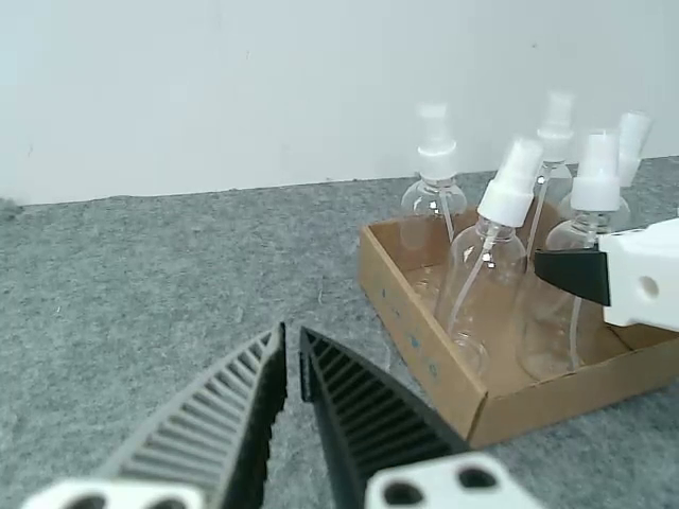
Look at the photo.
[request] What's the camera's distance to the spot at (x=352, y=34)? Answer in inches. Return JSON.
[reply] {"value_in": 17.0}
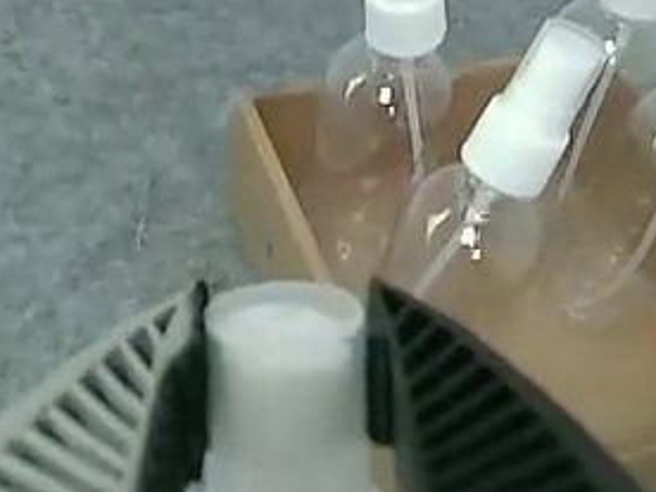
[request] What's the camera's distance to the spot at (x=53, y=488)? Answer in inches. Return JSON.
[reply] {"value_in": 3.6}
